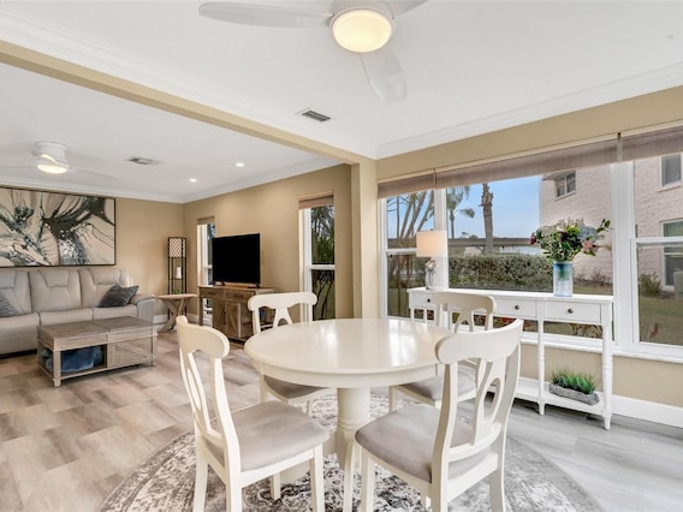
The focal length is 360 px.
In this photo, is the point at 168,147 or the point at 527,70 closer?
the point at 527,70

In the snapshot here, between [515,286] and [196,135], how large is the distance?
3.45m

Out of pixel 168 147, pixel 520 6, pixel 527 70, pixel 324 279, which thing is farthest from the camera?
pixel 324 279

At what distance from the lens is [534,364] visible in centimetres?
313

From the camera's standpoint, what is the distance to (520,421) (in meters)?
2.68

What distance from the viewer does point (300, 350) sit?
65.9 inches

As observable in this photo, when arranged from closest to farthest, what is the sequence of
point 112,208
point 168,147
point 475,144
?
point 475,144
point 168,147
point 112,208

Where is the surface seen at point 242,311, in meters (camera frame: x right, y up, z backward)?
(-1.40, -0.79, -5.05)

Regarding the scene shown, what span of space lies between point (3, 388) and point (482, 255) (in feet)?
15.8

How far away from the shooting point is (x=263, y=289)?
17.0 feet

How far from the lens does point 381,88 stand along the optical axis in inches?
80.9

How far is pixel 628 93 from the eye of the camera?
258cm

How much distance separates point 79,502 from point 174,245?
5.65 metres

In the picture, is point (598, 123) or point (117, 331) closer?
point (598, 123)

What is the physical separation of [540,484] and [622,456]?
687 mm

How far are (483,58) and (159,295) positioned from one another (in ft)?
21.7

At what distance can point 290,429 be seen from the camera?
1521 millimetres

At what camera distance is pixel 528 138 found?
304 centimetres

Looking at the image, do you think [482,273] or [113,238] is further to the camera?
[113,238]

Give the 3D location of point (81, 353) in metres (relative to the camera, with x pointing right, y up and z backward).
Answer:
(-2.74, -1.03, -3.77)

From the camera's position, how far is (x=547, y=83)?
2592 millimetres

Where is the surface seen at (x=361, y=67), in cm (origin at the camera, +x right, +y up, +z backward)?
(13, 122, -233)

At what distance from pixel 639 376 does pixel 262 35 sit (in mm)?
3446
